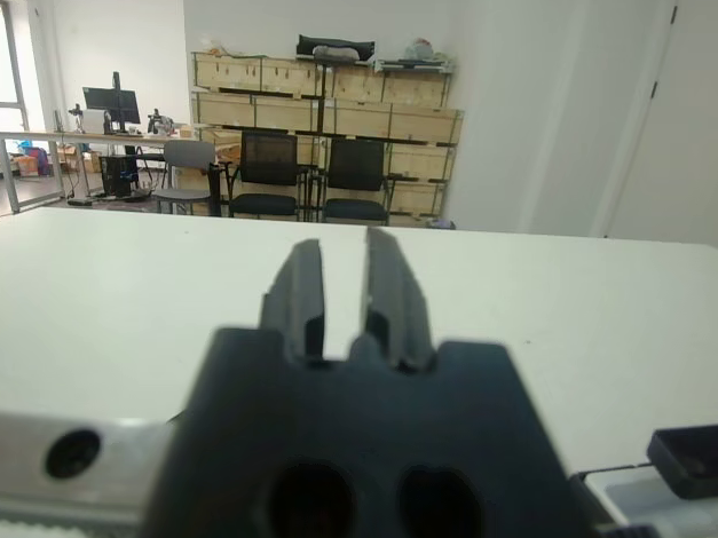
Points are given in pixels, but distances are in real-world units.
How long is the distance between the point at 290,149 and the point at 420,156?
3.173ft

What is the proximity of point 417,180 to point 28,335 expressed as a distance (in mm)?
2569

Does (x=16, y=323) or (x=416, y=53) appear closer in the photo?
(x=16, y=323)

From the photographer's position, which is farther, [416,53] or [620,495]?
[416,53]

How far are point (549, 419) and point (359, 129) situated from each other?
252.9 cm

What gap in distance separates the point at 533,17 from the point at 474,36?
351mm

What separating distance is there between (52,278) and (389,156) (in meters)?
2.420

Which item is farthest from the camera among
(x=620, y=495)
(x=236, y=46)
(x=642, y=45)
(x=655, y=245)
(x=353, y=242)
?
(x=236, y=46)

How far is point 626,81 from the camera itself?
223.0cm

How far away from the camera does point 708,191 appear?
1.800 metres

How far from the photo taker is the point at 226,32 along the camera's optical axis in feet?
8.192

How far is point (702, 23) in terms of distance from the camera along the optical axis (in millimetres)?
1852

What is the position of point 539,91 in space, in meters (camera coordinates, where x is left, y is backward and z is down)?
(-1.193, -2.314, -1.178)

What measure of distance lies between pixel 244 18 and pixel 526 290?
9.798 ft

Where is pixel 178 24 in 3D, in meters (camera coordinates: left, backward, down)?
(1.555, -2.816, -2.107)

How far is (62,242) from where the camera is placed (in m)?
0.433

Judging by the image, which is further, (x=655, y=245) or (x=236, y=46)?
(x=236, y=46)

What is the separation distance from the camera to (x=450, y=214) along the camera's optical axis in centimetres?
264.9

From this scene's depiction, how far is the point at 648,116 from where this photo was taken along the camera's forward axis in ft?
7.271

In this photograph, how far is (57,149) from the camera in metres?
2.776

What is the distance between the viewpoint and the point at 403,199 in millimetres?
2637

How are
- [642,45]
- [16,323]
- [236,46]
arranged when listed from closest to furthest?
[16,323] < [642,45] < [236,46]

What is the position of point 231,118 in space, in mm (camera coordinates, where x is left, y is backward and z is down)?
(926, -2422, -1098)
